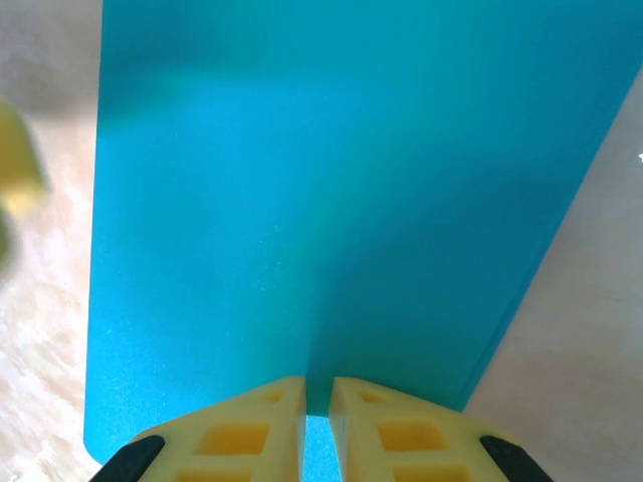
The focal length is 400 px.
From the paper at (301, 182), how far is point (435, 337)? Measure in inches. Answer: 1.6 inches.
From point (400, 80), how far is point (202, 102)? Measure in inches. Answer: 1.7 inches.
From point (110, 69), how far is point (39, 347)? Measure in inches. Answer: 4.4 inches.
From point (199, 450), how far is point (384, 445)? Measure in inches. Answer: 1.3 inches.
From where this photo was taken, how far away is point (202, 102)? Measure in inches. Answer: 3.3 inches.
